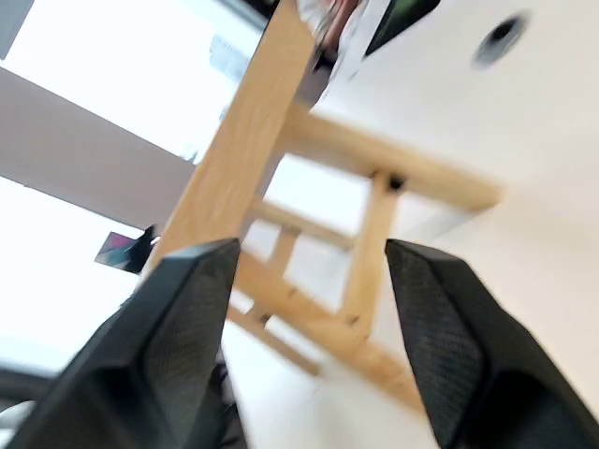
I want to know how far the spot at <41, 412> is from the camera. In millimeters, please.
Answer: 42
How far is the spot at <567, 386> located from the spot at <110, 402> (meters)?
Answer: 0.080
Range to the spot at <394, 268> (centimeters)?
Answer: 9.6
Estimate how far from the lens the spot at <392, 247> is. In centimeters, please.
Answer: 9.8
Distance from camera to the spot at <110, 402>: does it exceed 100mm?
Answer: no
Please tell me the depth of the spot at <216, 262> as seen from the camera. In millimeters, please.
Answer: 81
